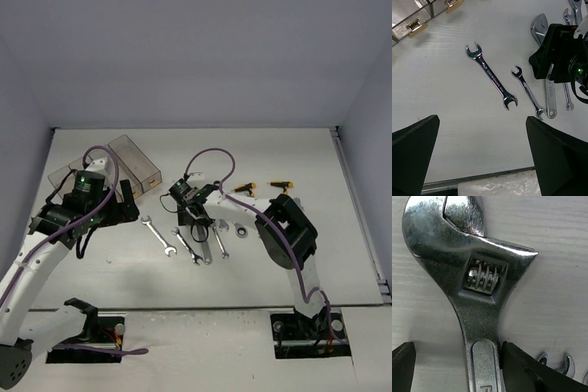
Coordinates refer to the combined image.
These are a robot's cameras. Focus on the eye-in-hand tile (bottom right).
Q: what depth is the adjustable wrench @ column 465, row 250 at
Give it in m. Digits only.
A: 0.120
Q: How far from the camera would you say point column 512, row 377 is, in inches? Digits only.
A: 4.6
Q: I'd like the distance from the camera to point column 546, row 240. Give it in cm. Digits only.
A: 13.6
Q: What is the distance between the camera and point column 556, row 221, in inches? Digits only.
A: 5.3
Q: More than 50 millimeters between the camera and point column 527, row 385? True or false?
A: true
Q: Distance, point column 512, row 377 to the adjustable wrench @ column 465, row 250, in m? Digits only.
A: 0.063
